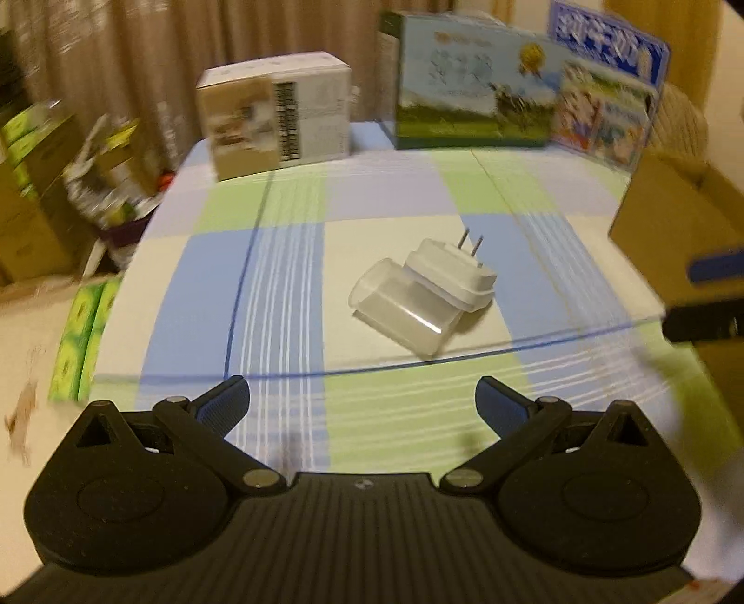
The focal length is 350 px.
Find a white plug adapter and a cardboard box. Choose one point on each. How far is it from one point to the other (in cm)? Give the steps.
White plug adapter: at (442, 267), depth ~ 24.0 cm
Cardboard box: at (275, 112), depth ~ 36.3 cm
Difference across the image ~ 25.6 cm
Depth difference = 36.3 - 24.0 = 12.3 cm
Total distance = sqrt(difference across the image**2 + depth difference**2) = sqrt(25.6**2 + 12.3**2) = 28.4 cm
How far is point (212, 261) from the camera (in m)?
0.31
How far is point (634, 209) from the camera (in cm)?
29.7
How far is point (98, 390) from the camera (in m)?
0.21
